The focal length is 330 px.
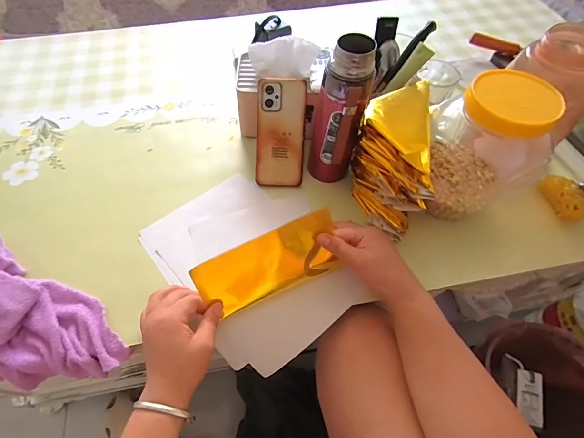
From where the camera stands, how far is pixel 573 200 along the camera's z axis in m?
0.516

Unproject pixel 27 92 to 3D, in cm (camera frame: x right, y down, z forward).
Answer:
(-55.6, -26.5, 63.9)

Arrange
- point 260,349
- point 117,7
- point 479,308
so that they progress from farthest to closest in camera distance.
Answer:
point 117,7, point 479,308, point 260,349

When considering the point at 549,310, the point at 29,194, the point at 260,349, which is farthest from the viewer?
the point at 549,310

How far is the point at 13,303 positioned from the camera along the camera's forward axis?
0.372m

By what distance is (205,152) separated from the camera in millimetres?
580

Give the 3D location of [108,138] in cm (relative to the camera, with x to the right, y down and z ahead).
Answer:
(-34.4, -15.0, 58.3)

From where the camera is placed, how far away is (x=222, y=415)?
1150 millimetres

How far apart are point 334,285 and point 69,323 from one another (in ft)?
1.135

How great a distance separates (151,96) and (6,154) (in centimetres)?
28.1

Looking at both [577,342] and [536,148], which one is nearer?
[536,148]

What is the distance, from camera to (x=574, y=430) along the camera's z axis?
25.40 inches

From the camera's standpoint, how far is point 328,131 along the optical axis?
18.40 inches

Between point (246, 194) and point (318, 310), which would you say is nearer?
point (318, 310)

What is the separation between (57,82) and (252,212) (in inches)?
21.24

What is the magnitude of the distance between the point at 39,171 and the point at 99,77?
26.1 centimetres

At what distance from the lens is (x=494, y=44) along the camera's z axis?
732 millimetres

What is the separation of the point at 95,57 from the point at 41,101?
0.571 ft

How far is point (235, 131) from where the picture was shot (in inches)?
23.70

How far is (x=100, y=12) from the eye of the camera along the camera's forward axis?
1.073m

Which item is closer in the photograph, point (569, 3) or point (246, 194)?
point (246, 194)

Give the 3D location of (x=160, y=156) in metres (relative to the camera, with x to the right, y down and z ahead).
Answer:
(-0.238, -0.111, 0.569)

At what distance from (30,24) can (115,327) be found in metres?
1.232
